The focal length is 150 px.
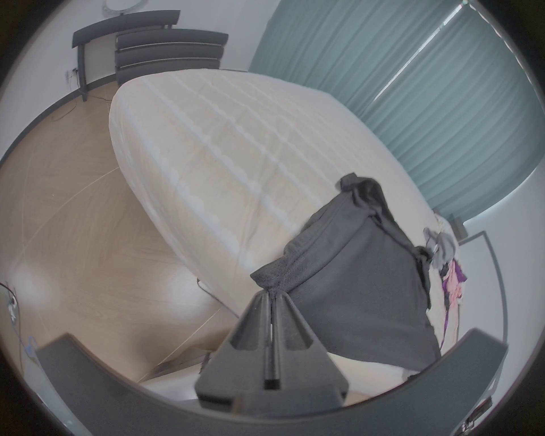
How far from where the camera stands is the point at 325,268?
0.587 feet

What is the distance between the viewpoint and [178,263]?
0.459 m

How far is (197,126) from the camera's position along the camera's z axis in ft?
0.689

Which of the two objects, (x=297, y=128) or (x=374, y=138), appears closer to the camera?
(x=297, y=128)

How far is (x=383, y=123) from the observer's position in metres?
1.084

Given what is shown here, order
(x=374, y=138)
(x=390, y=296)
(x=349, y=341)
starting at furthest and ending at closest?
(x=374, y=138), (x=390, y=296), (x=349, y=341)

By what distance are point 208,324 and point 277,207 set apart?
485mm

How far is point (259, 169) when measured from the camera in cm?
22.1

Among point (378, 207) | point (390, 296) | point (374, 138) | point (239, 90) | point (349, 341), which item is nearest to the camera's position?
point (349, 341)

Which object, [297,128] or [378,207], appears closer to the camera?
[378,207]

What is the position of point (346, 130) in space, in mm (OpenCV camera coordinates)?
(323, -380, 542)

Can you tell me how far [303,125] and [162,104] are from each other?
346 millimetres

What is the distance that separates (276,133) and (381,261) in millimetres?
337

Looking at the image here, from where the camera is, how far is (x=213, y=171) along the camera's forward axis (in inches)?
7.38

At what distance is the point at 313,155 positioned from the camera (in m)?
0.307

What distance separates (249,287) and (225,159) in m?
0.179

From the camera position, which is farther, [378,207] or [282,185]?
[378,207]

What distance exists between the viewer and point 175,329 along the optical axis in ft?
1.154

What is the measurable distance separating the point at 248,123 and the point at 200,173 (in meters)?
0.165

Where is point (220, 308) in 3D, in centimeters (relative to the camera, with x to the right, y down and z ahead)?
(-18.3, 32.3, 45.7)

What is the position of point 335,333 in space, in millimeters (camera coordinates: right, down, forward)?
(78, 143, 143)

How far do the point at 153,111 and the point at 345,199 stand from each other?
0.397 m

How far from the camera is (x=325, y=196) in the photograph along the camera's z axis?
257 millimetres
